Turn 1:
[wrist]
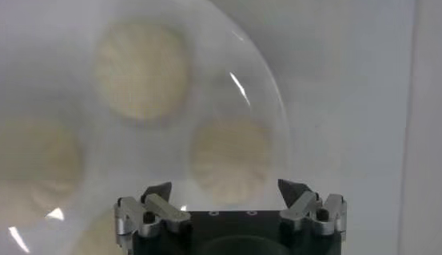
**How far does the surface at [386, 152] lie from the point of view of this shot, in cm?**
34.3

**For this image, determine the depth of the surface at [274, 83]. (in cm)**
24.9

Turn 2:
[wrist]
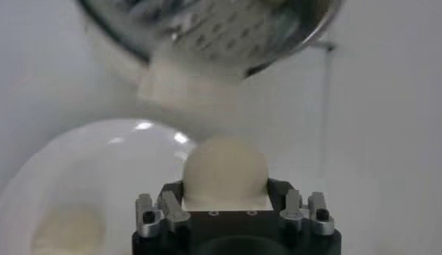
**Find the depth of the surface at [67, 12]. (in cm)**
36.2

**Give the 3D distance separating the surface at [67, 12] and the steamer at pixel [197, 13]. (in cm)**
21.2

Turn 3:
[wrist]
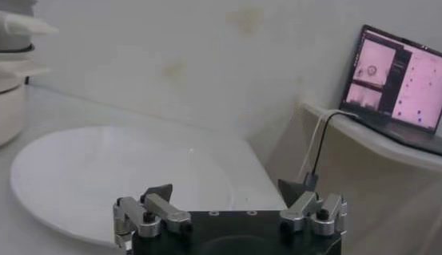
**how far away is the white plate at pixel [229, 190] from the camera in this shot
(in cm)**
42.9

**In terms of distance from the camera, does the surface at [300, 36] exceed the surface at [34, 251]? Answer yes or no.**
Yes

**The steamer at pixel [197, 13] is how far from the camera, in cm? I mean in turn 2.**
28.1

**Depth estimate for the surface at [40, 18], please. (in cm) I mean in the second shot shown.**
35.0

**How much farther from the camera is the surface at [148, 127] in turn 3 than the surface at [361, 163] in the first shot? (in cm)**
32.0

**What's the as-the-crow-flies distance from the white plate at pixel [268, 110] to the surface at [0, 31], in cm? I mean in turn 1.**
22.3

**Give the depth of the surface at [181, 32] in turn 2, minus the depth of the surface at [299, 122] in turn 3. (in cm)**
-54.4

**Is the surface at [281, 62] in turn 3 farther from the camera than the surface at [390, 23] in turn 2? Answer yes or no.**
Yes

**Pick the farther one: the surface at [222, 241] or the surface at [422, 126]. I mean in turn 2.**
surface at [422, 126]

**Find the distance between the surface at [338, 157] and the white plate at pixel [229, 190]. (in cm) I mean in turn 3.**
54.5

